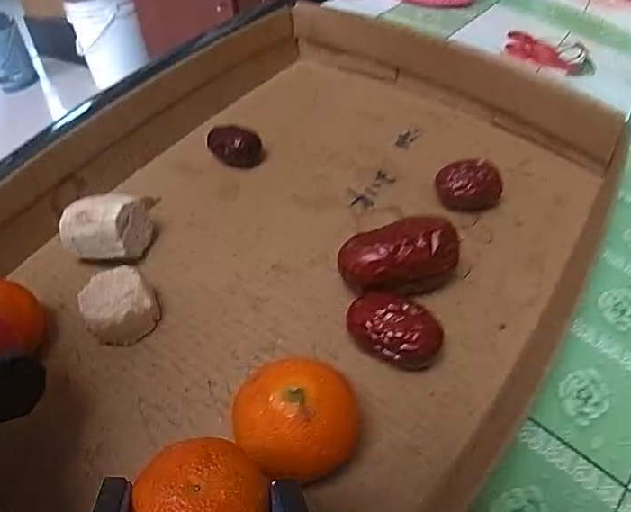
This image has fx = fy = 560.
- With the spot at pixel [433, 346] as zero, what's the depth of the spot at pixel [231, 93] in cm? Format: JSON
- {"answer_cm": 12.4}
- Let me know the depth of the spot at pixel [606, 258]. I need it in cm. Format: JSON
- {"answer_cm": 22.0}
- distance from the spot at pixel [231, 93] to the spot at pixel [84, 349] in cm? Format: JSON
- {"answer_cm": 17.0}
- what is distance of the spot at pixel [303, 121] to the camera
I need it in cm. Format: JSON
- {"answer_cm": 28.0}
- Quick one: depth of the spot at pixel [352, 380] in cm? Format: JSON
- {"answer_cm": 17.7}
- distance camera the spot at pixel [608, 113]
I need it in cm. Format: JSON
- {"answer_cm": 23.2}
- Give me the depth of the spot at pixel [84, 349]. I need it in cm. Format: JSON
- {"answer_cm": 18.5}
